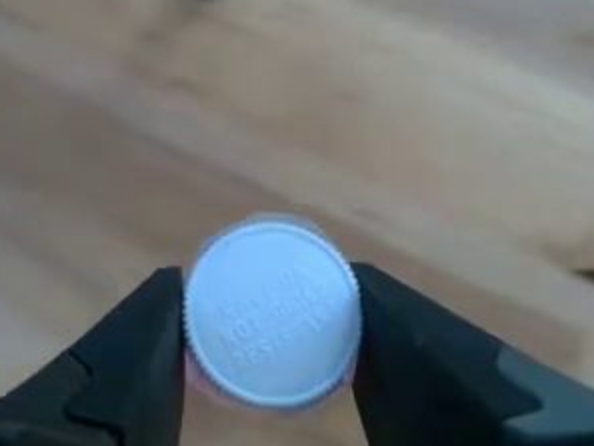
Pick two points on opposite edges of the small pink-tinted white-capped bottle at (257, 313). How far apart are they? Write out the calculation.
True span ~ 2.6 cm
Edge pixels: (183, 313), (361, 313)
Apparent span = 361 - 183 = 178 px
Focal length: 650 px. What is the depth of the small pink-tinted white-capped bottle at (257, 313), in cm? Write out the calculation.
Distance = focal length * true span / apparent span = 650 * 2.6 / 178 = 9.5 cm
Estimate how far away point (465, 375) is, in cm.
6.7
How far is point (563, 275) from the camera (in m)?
0.168
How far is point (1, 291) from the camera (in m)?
0.178
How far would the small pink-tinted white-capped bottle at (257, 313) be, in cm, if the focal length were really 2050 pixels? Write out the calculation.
Distance = focal length * true span / apparent span = 2050 * 2.6 / 178 = 29.9 cm
